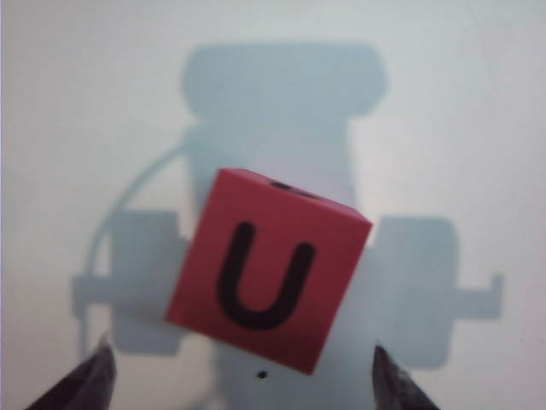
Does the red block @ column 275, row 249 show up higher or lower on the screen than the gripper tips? Higher.
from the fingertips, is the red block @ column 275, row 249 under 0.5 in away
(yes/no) No.
